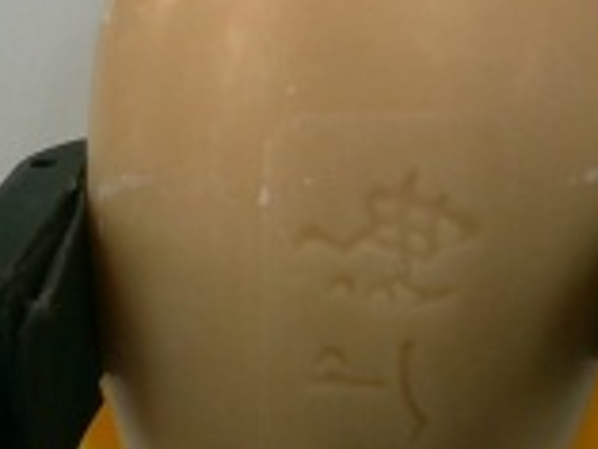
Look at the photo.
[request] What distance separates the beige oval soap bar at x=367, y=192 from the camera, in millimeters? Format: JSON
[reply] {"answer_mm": 73}
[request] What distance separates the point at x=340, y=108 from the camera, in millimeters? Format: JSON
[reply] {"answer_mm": 71}
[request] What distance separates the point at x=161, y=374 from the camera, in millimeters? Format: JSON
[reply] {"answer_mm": 85}
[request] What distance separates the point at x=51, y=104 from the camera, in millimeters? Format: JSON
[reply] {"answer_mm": 173}
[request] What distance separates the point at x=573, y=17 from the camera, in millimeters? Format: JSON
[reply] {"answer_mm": 76}
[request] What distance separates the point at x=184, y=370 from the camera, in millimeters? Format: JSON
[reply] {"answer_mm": 83}
